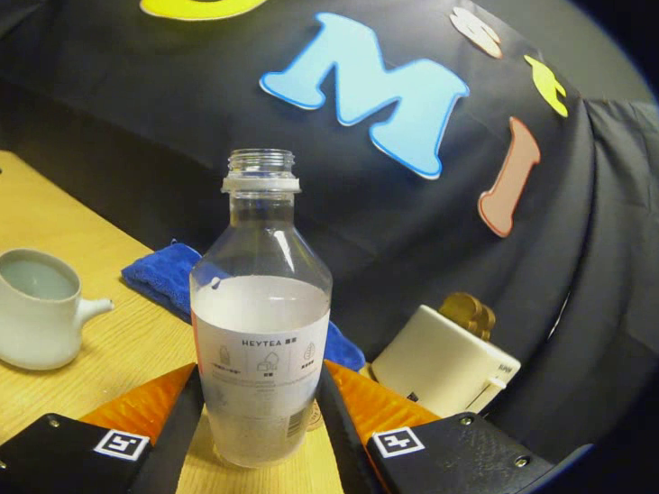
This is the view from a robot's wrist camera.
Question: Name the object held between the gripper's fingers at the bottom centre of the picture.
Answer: A clear plastic bottle

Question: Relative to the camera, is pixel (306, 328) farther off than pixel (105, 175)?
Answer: No.

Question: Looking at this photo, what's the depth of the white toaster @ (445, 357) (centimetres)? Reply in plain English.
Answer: By my estimate, the white toaster @ (445, 357) is 34 cm from the camera.

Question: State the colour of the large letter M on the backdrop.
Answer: Light blue

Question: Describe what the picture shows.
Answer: A gripper is around an uncapped bottle on a wooden table, with a white spouted pot, a blue cloth and a toaster nearby, in front of a dark backdrop with colourful letters.

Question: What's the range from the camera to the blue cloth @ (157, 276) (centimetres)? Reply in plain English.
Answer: The image puts the blue cloth @ (157, 276) at a depth of 31 cm.

